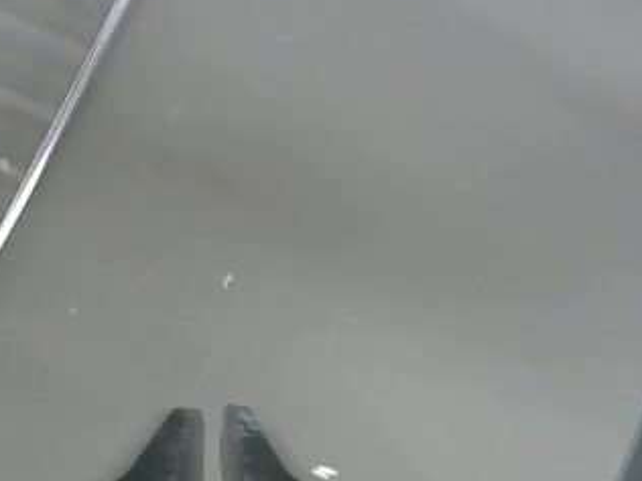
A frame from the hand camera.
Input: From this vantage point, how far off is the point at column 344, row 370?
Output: approx. 341 mm
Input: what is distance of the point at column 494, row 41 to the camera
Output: approx. 419 mm
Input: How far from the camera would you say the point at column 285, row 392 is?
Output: approx. 330 mm
